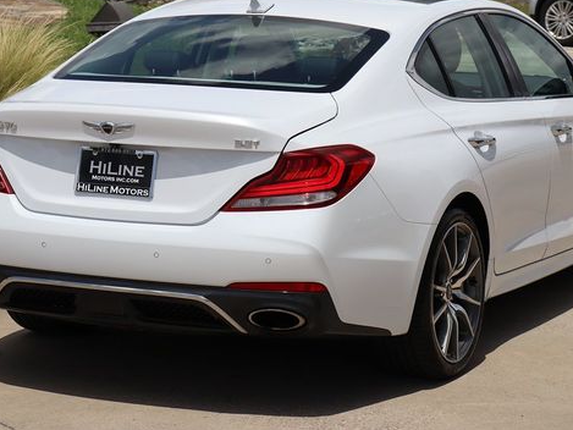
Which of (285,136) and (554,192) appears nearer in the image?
(285,136)

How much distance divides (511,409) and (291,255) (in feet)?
3.73

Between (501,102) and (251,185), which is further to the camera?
(501,102)

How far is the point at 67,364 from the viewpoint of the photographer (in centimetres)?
656

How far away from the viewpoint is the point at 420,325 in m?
6.06

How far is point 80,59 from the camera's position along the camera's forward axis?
260 inches

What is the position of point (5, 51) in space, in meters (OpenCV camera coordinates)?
(-1.87, -1.09, 10.44)

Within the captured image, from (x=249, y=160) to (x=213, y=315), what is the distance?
0.57 m

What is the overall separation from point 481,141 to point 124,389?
178 cm

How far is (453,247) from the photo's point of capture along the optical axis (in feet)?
20.5

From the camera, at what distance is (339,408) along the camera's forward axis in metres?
5.96

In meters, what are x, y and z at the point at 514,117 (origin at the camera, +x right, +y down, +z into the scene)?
(1.01, -0.43, 6.88)

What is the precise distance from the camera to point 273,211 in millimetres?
5529

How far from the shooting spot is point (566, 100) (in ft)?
24.6

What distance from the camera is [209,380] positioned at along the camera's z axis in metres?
6.34

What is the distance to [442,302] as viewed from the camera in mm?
6257

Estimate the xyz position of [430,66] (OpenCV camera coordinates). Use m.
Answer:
(0.60, -0.62, 6.54)

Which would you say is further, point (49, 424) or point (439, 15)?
point (439, 15)

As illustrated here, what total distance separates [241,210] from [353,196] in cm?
41

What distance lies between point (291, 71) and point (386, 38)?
477 mm

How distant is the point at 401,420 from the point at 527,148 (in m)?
1.66
